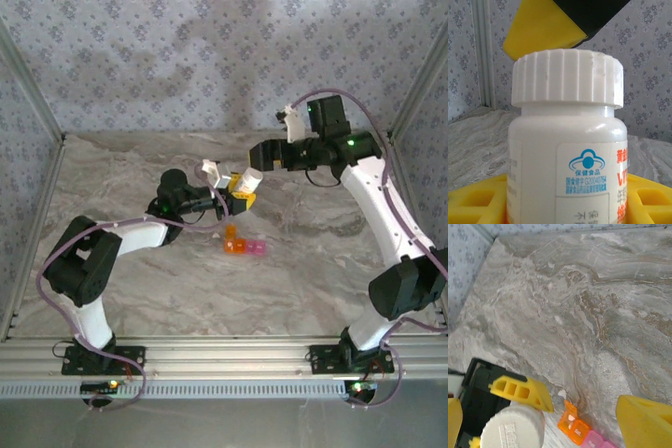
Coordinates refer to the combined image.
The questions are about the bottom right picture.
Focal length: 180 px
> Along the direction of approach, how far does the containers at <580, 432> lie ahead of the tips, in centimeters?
Something like 16.0 cm.
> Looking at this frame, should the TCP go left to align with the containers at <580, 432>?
No.
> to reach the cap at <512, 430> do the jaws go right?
No.
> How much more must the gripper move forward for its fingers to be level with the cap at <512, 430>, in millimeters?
About 12 mm, forward only.
